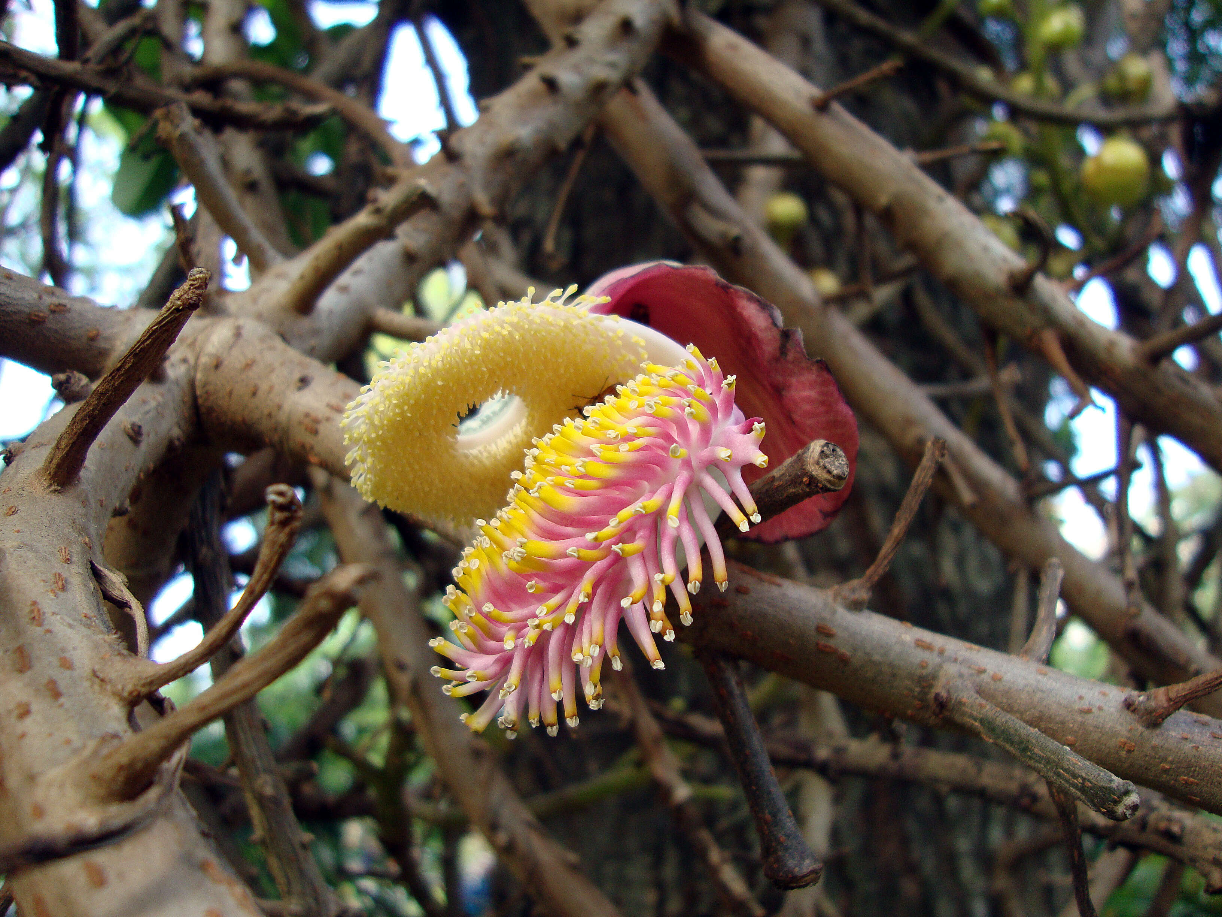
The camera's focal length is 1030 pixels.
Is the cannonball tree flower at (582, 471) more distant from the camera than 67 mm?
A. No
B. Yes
B. Yes
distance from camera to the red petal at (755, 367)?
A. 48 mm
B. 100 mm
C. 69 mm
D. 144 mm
D. 144 mm
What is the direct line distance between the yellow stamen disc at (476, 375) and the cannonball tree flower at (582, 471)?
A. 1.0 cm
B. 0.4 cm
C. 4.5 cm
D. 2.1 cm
D. 2.1 cm
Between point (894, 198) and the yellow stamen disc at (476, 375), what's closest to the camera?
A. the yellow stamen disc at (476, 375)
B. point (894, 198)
A. the yellow stamen disc at (476, 375)
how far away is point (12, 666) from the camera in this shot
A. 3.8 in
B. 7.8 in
A. 3.8 in
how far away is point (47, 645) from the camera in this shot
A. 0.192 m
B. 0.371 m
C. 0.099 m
C. 0.099 m
